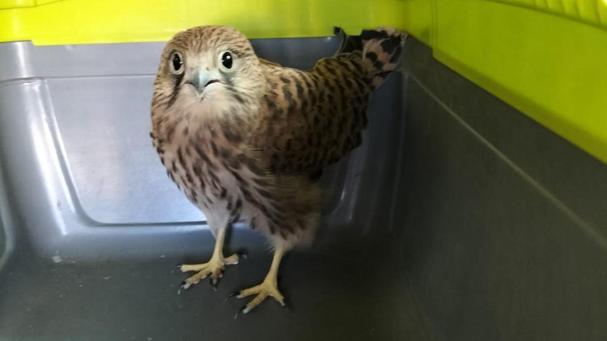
Q1. Please identify which of the surface at [533, 56] and the bird is nearest the camera.
A1. the surface at [533, 56]

Q2. depth of the surface at [232, 67]
(in mm)
A2. 458 mm

Q3. More than 1000 mm between the camera and the surface at [169, 248]? Write 1 for yes and 0 for no.
A3. 0

Q4. The surface at [584, 218] closer than 150 mm to the lens? Write 1 for yes and 0 for no.
A4. 0

